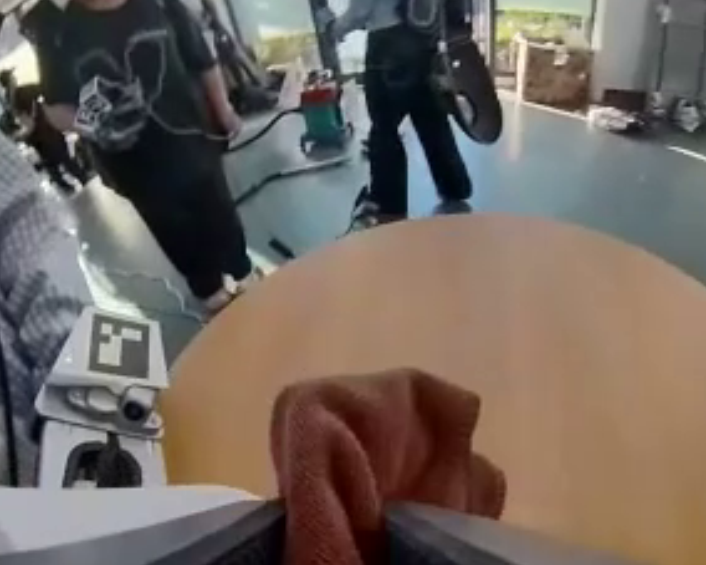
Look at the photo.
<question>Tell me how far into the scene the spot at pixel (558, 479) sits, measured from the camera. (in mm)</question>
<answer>343 millimeters</answer>
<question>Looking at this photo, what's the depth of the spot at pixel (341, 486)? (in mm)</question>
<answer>93 millimeters</answer>
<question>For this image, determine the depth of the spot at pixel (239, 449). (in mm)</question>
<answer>430 millimeters</answer>
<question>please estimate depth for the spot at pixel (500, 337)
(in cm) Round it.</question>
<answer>49 centimeters</answer>
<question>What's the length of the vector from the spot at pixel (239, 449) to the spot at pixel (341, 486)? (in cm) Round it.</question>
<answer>40 centimeters</answer>
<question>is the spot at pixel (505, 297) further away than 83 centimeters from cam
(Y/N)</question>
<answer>N</answer>
